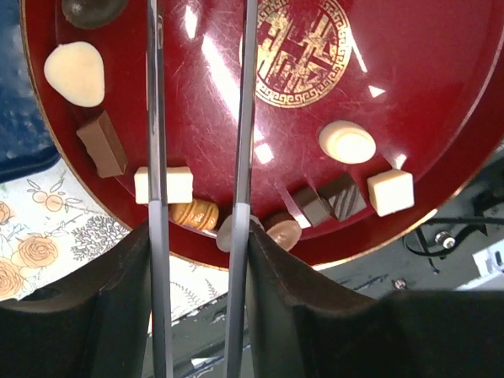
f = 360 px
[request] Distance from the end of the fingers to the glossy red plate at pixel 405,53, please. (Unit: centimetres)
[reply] around 18.2 centimetres
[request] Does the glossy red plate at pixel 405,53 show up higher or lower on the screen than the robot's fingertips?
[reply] higher
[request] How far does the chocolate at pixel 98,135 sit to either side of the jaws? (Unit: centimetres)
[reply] left by 6.0 centimetres
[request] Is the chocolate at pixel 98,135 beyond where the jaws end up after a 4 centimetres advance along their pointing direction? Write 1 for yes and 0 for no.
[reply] 1
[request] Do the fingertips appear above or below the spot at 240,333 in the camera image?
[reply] above
